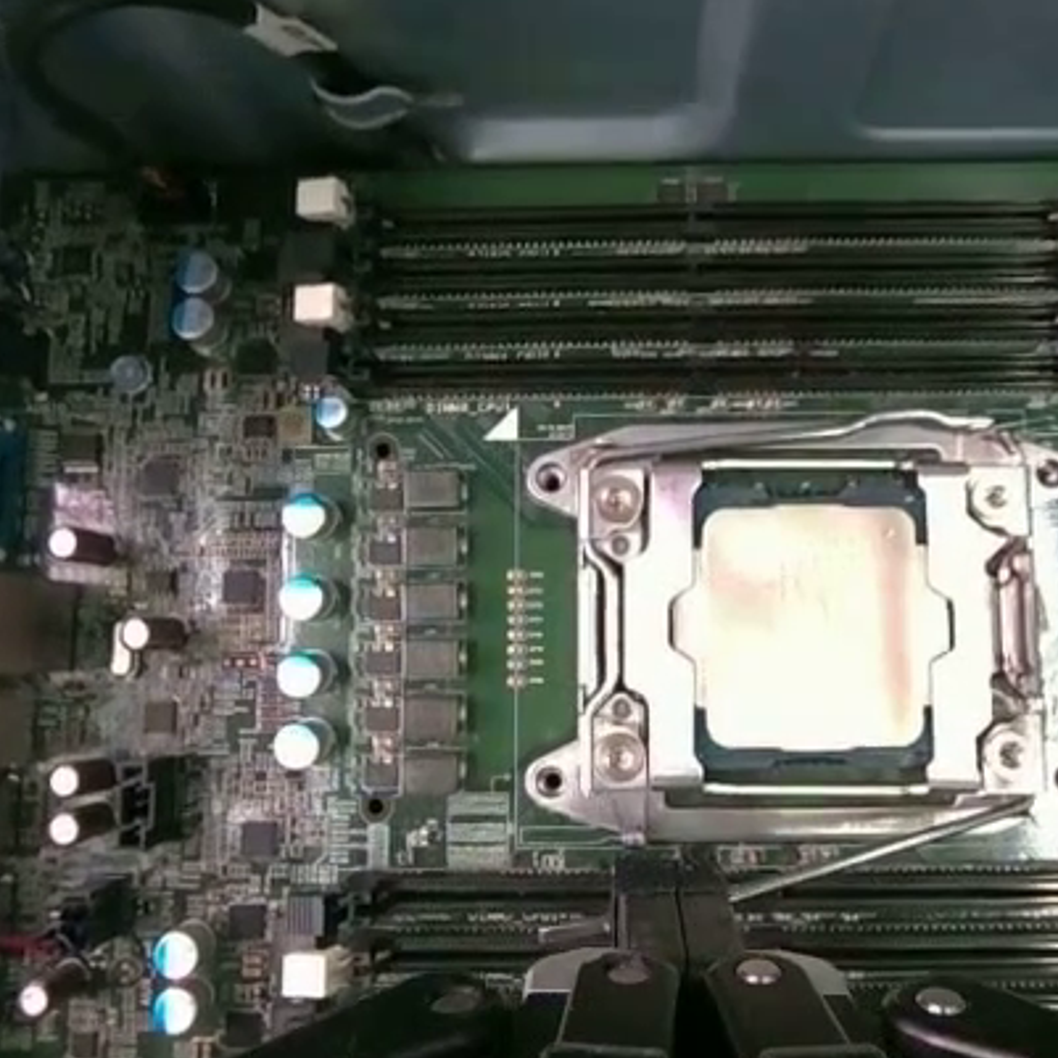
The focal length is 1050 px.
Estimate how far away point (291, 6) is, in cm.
16.1
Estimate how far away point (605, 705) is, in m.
0.190
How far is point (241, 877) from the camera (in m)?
0.190
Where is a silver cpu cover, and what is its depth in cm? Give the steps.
Position in the image: (808, 594)
Edge pixels: (579, 627), (1038, 627)
Size in the image = 1038 - 579 = 459 px
Physical size ≈ 8.3 cm
Depth = focal length · physical size / size in the image = 1050 · 8.3 / 459 = 19.0 cm
